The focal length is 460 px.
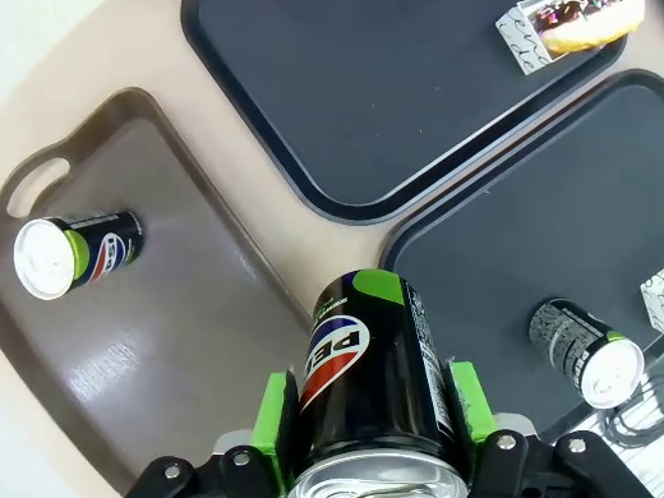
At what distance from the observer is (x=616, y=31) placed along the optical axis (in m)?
0.255

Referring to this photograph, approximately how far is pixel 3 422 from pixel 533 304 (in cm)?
59.2

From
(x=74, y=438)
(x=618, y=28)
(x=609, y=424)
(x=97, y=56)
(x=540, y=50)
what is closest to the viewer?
(x=618, y=28)

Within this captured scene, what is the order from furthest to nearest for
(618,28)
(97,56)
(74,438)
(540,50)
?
(74,438), (97,56), (540,50), (618,28)

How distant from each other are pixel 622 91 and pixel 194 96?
37.1 centimetres

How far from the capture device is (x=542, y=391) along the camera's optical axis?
394 millimetres

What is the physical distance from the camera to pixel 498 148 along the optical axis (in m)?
0.356

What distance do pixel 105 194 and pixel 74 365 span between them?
0.174 metres

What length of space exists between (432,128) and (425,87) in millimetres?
33

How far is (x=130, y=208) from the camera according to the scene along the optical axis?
36.8 centimetres

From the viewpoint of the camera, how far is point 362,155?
359 mm

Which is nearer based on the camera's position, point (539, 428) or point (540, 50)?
point (540, 50)

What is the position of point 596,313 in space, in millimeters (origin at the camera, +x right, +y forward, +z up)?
(246, 380, -60)

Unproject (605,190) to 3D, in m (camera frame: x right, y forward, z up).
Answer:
(0.242, 0.359, 0.052)

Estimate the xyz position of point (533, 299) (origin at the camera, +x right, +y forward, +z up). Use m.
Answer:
(0.176, 0.378, -0.044)

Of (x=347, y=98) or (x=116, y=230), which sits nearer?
(x=116, y=230)

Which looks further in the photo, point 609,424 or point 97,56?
point 609,424

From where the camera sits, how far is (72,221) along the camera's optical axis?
277 mm

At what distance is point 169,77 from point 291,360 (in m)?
0.261

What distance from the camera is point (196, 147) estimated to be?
0.362 metres

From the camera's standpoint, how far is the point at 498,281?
376 mm

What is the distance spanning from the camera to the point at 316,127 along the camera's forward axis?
0.355 metres

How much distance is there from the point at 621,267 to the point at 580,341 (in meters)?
0.131
